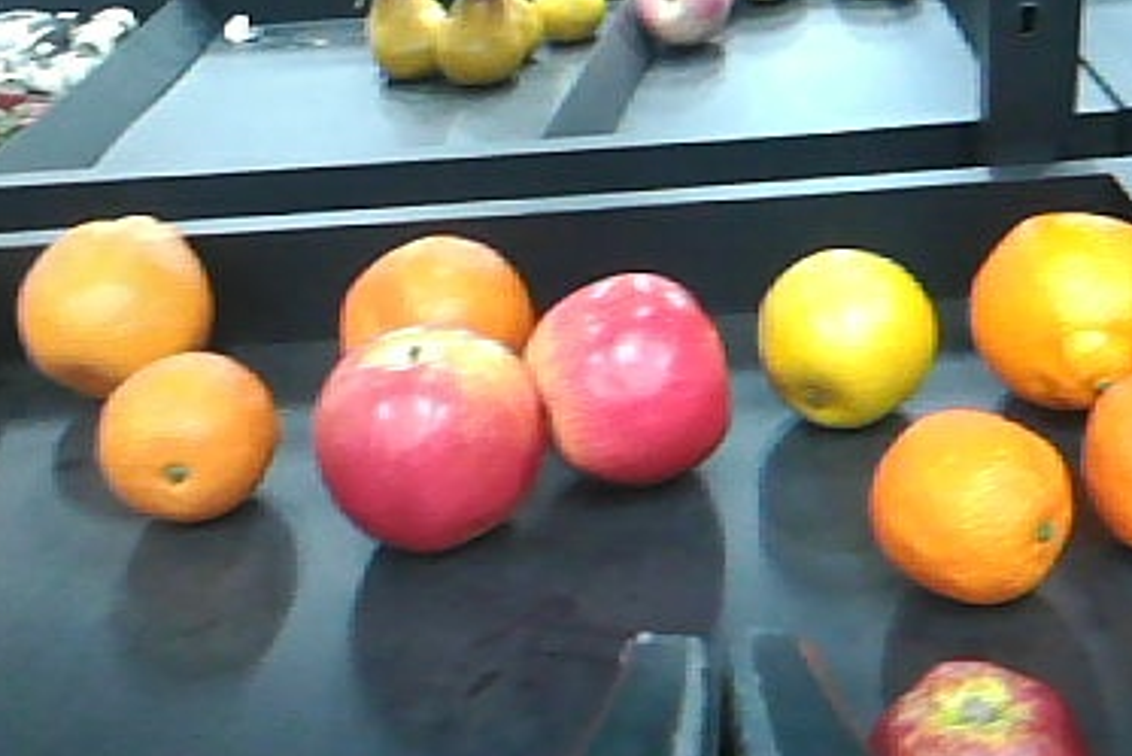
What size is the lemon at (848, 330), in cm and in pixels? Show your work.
Actual size ≈ 8.3 cm
Edge pixels: (848, 250), (848, 426)
Apparent size = 426 − 250 = 176 px
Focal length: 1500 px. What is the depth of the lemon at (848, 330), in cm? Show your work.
Depth = focal length × actual size / apparent size = 1500 × 8.3 / 176 = 70.7 cm
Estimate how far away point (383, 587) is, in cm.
63.1
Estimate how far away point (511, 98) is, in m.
1.30
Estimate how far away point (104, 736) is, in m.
0.56
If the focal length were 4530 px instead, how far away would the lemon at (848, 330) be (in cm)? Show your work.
Depth = focal length × actual size / apparent size = 4530 × 8.3 / 176 = 213.6 cm
